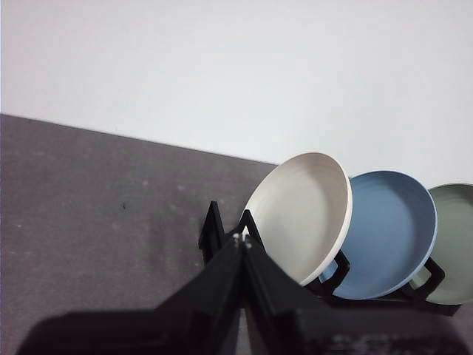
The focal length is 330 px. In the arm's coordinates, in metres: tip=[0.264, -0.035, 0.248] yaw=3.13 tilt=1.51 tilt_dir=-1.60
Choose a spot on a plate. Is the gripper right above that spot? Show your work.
Plate: at (389, 240)
Going straight down, the gripper lands: below the picture
Gap right in the picture: about 0.250 m
Gap up in the picture: about 0.278 m
Picture right, in the arm's axes = (cos(yaw), sin(yaw)) = (cos(3.13), sin(3.13)) = (-1.000, 0.012)
Picture up, in the arm's axes = (-sin(yaw), cos(yaw)) = (-0.012, -1.000)
Move = gap right * picture right + gap up * picture up = 0.250 * (-1.000, 0.012) + 0.278 * (-0.012, -1.000) = (-0.253, -0.275) m
Target = tip + move = (0.264, -0.035) + (-0.253, -0.275) = (0.011, -0.310) m
Length of the move = sqrt((-0.253)^2 + (-0.275)^2) = 0.374 m
Lined up (within 0.02 m)? 0.374 >= 0.02, so no
